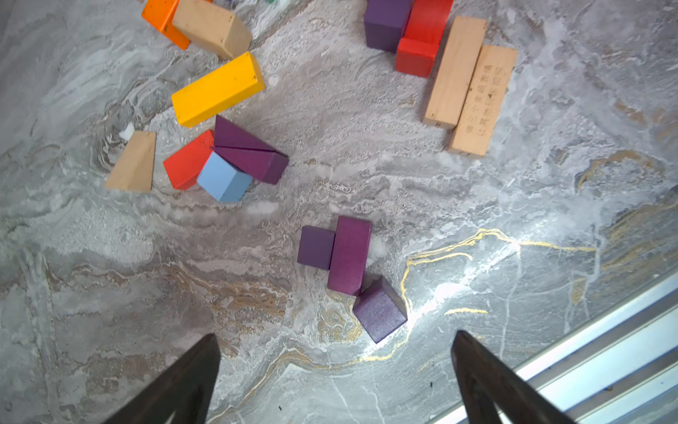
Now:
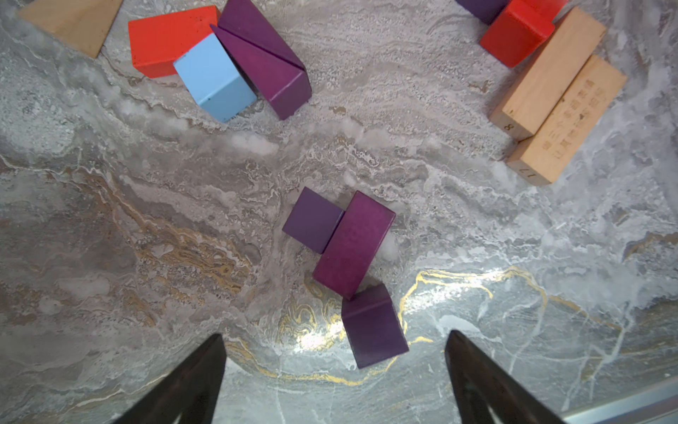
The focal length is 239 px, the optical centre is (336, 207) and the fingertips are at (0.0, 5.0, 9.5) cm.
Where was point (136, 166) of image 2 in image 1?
[195, 251]
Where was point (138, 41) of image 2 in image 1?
[172, 172]
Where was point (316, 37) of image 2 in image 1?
[279, 117]
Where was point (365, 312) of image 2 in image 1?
[372, 302]
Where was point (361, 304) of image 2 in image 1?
[368, 297]
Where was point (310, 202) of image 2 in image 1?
[310, 235]
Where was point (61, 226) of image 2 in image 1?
[163, 306]
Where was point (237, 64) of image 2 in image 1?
[233, 164]
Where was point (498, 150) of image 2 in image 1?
[438, 143]
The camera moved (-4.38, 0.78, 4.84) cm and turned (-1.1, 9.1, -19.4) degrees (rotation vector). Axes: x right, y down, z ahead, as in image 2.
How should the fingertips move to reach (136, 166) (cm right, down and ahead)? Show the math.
Same point in image 1: (195, 251)
Lens distortion: small, but non-square pixels can throw off triangulation
Estimated depth ~ 17.1 cm
Right of the camera ~ -14.4 cm
Down from the camera ~ -2.8 cm
Offset = (right, down, depth) - fingertips = (-14.4, -2.8, 17.1) - (0.0, 5.0, 9.5) = (-14.4, -7.8, 7.6) cm
Between the fingers? no
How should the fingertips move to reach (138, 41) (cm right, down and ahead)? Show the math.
Same point in image 1: (172, 172)
Lens distortion: small, but non-square pixels can throw off triangulation
Estimated depth ~ 15.6 cm
Right of the camera ~ -13.0 cm
Down from the camera ~ -10.2 cm
Offset = (right, down, depth) - fingertips = (-13.0, -10.2, 15.6) - (0.0, 5.0, 9.5) = (-13.0, -15.2, 6.1) cm
Between the fingers? no
